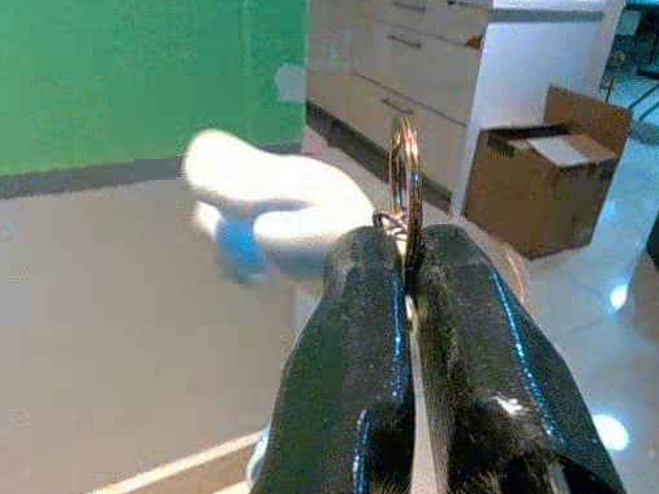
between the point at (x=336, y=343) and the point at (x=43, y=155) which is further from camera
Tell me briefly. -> The point at (x=43, y=155).
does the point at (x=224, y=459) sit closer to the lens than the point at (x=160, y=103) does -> Nope.
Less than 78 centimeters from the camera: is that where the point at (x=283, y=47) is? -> Yep.
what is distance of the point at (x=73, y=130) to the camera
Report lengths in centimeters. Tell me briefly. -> Approximately 55.0 centimeters.
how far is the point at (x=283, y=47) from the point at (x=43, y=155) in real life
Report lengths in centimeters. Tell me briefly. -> Somewhere around 27.5 centimeters.
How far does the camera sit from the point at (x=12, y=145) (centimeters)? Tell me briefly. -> Somewhere near 53.4 centimeters.
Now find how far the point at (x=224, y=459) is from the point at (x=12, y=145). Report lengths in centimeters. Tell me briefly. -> roughly 59.6 centimeters
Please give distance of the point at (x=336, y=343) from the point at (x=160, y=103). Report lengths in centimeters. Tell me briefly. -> My estimate is 56.2 centimeters.
